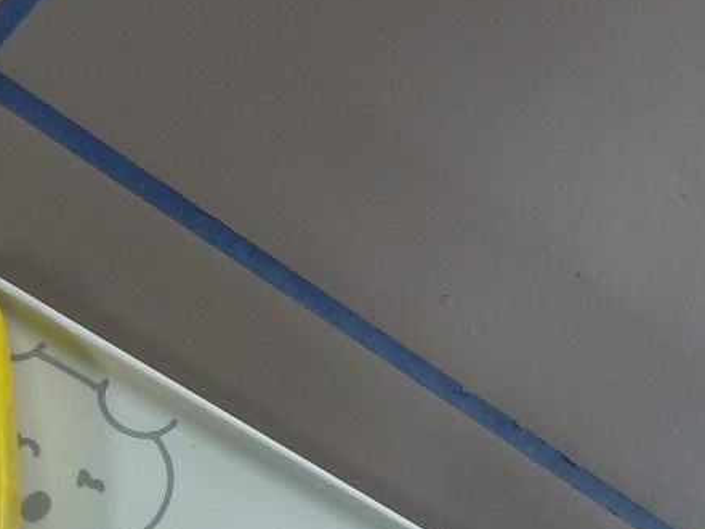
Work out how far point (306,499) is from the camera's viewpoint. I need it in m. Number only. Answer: 0.30
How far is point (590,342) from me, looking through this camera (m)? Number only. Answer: 0.35
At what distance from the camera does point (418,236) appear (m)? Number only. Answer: 0.33
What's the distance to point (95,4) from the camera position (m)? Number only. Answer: 0.29
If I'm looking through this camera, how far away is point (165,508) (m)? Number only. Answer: 0.28
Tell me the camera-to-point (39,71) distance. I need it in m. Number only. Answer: 0.28
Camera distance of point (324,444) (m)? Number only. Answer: 0.30
